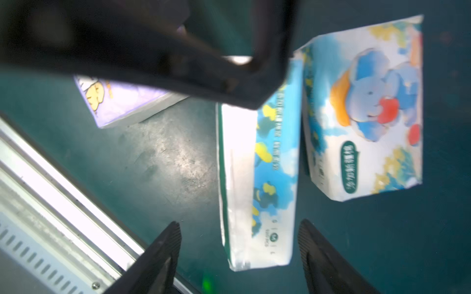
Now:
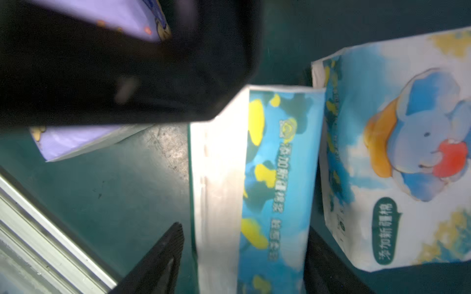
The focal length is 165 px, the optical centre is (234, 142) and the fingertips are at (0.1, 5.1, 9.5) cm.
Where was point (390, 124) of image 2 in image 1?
[345, 87]
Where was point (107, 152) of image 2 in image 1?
[131, 130]
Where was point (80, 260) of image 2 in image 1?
[108, 227]
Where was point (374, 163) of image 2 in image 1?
[337, 116]
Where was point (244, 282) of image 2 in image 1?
[258, 188]
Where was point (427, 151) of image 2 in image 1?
[371, 105]
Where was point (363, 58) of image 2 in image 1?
[325, 43]
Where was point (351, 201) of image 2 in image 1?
[325, 148]
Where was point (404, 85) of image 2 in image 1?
[352, 60]
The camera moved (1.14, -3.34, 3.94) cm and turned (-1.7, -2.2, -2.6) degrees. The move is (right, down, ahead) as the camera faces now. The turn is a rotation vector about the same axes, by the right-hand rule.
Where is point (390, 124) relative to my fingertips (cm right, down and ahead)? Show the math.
Match in image 1: (345, 87)
Lens distortion: small, but non-square pixels can throw off triangulation
Depth: about 9.6 cm
Right of the camera = (x - centre x) * depth / focal length = (390 - 234) * 9.6 / 165 = 9.1 cm
Down from the camera = (y - centre y) * depth / focal length = (124 - 142) * 9.6 / 165 = -1.0 cm
From the fingertips = (right, down, depth) - fingertips = (9.1, -1.0, 9.6) - (0.1, 5.1, 9.5) = (9.0, -6.1, 0.1) cm
Would closing now pinch that exact spot? no
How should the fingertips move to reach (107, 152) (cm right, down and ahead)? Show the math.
Match in image 1: (131, 130)
Lens distortion: small
With the camera's turn undone = (131, 130) rotated by (1.7, 2.2, 2.6) degrees = (140, 121)
Shift in x = 140 - 107 = 33 px
Pixels from centre = 140 - 234 = -94 px
Depth = (focal length * move right - pixels from centre * move ahead) / shift = (165 * 1.14 - (-94) * 3.94) / 33 = (188.1 - (-370.36)) / 33 = 558.46 / 33 = 16.9 cm
Right of the camera = (x - centre x) * depth / focal length = (107 - 234) * 16.9 / 165 = -13.0 cm
Down from the camera = (y - centre y) * depth / focal length = (152 - 142) * 16.9 / 165 = 1.0 cm
From the fingertips = (right, down, depth) - fingertips = (-13.0, 1.0, 16.9) - (0.1, 5.1, 9.5) = (-13.1, -4.1, 7.4) cm
Would closing now pinch that exact spot? no
